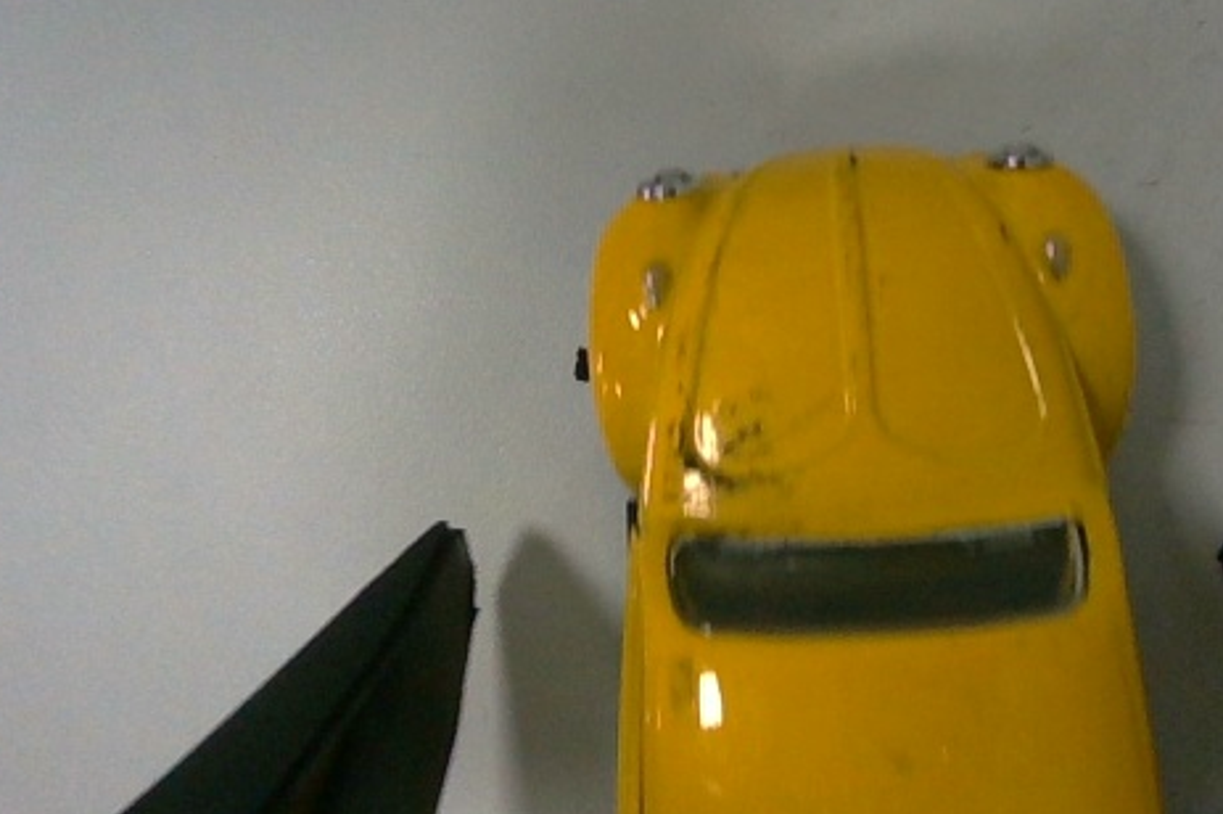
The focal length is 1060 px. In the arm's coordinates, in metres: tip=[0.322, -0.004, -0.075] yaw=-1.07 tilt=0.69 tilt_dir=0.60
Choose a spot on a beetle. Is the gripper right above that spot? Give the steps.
Beetle: at (867, 529)
Going straight down, the gripper lands at: (804, 536)
Offset right in the image ~ 0.005 m
Offset up in the image ~ 0.002 m
Image right, in the arm's axes = (cos(yaw), sin(yaw)) = (cos(-1.07), sin(-1.07)) = (0.480, -0.877)
Image up, in the arm's axes = (-sin(yaw), cos(yaw)) = (0.877, 0.480)
Move = offset right * image right + offset up * image up = 0.005 * (0.480, -0.877) + 0.002 * (0.877, 0.480) = (0.004, -0.003) m
New position = tip + move = (0.322, -0.004) + (0.004, -0.003) = (0.326, -0.007) m
Distance to move = sqrt(0.004**2 + (-0.003)**2) = 0.005 m
Lined up (within 0.02 m)? 0.005 < 0.02, so yes
